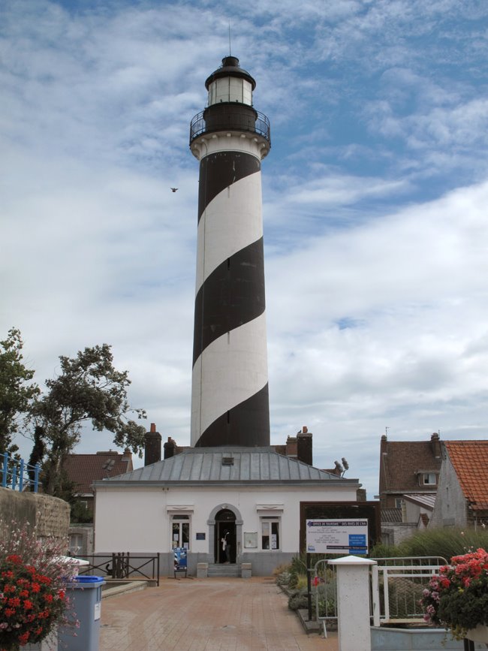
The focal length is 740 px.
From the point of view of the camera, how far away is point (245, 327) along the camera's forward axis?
29391 millimetres

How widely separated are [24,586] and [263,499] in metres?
19.9

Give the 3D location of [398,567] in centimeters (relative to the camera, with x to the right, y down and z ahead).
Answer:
(231, 361, 1113)

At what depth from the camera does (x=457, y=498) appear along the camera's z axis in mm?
20656

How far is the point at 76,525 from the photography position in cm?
3528

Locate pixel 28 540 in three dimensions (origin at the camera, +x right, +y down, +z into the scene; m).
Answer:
(-2.61, 2.61, 9.05)

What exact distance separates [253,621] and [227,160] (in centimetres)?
2135

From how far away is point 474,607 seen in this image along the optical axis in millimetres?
7375

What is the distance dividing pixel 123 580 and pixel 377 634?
41.4ft

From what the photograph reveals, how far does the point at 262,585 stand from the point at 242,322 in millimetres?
10817

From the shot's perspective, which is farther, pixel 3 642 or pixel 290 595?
pixel 290 595

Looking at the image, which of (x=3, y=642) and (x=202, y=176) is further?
(x=202, y=176)

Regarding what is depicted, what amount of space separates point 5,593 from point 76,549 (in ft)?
73.0

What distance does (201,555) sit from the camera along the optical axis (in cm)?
2595

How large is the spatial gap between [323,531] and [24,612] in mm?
7428

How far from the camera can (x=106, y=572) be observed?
80.9 ft

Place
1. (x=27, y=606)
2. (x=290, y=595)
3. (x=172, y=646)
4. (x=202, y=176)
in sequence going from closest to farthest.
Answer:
(x=27, y=606) < (x=172, y=646) < (x=290, y=595) < (x=202, y=176)

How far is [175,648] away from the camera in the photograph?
34.9 feet

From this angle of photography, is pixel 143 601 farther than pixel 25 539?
Yes

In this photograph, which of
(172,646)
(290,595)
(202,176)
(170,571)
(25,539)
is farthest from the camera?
(202,176)

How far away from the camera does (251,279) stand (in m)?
29.9

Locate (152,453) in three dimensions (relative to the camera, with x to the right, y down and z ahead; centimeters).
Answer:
(-390, 545, 3161)

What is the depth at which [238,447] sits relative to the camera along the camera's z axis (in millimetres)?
28500
